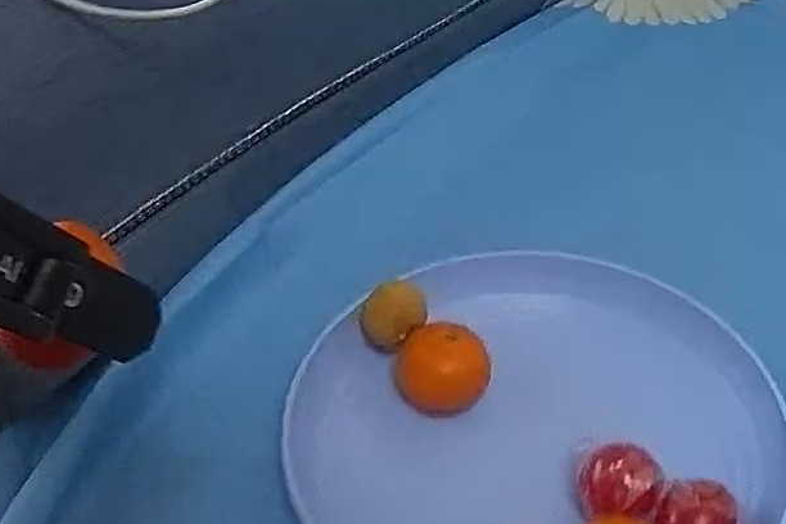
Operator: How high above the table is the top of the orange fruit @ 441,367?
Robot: Approx. 3cm.
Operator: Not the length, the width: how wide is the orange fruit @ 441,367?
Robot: Approx. 4cm.
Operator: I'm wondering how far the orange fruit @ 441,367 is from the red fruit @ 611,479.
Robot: Approx. 8cm.
